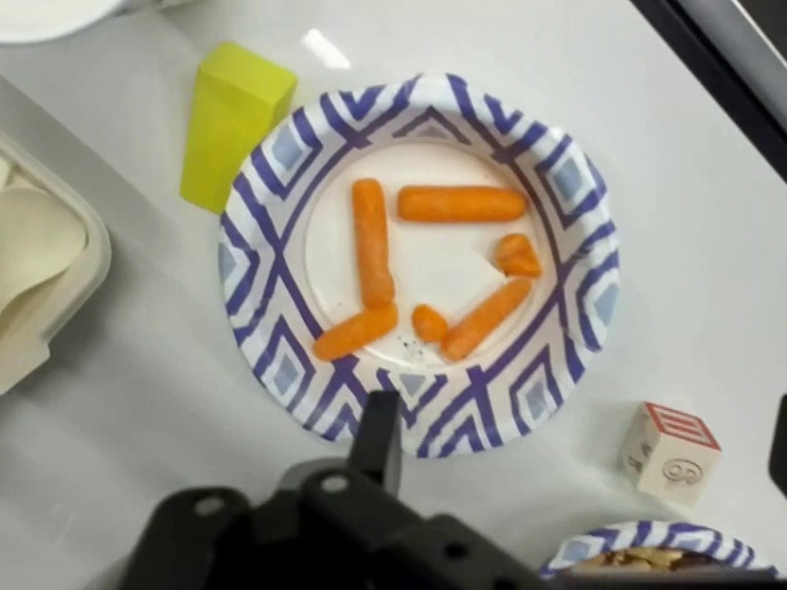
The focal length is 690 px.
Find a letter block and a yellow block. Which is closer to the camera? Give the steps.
Letter block: pixel (671, 455), depth ≈ 29.8 cm
Yellow block: pixel (235, 122), depth ≈ 25.9 cm
Comparison: 25.9 < 29.8
Answer: yellow block
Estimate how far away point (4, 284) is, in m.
0.28
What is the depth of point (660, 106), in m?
0.27
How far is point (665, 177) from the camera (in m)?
0.28
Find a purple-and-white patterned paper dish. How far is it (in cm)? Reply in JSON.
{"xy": [586, 228], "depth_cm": 25.2}
